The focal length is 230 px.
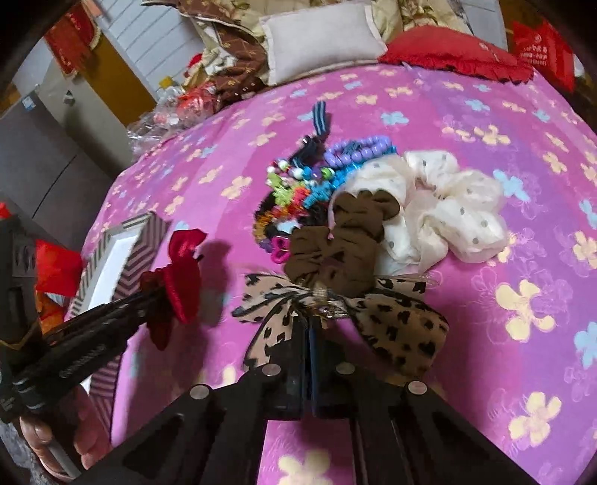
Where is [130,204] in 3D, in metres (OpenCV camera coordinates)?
(-0.428, -0.151, 0.447)

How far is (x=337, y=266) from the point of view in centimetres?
11.3

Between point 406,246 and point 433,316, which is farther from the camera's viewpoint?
point 406,246

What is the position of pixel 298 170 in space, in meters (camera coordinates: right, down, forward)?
(-0.002, -0.080, 0.183)

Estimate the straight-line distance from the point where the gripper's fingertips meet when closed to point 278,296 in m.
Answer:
0.023

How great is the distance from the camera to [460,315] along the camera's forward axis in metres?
0.109

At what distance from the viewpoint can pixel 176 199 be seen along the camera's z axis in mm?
315

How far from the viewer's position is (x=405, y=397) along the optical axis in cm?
6.0

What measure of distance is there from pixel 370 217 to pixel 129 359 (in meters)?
0.276

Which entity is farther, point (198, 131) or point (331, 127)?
point (198, 131)

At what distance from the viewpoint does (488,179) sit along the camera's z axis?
0.111 m

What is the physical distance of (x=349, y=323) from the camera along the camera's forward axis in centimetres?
13.4

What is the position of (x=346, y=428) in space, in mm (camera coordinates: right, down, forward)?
(26, 91, 103)

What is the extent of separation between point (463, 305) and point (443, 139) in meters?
0.176

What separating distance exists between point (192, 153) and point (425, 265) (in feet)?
1.576

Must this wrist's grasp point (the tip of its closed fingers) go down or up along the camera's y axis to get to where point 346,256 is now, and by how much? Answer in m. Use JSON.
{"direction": "up", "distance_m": 0.040}

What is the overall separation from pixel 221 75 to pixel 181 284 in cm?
85.8

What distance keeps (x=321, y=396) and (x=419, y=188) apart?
0.139 meters

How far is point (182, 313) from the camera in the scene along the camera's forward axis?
0.138 metres

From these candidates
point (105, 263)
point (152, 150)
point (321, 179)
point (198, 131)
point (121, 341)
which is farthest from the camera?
point (152, 150)

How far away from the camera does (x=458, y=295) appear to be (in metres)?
0.114

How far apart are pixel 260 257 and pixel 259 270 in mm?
12

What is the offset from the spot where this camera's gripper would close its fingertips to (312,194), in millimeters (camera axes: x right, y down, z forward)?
(8, -88, 36)

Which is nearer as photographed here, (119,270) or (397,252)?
(397,252)

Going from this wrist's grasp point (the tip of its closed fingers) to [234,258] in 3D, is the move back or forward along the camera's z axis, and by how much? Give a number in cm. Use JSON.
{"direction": "forward", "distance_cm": 6.8}

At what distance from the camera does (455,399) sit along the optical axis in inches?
3.45

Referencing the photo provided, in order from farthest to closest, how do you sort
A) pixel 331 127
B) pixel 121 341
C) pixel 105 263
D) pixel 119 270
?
pixel 105 263 → pixel 119 270 → pixel 331 127 → pixel 121 341
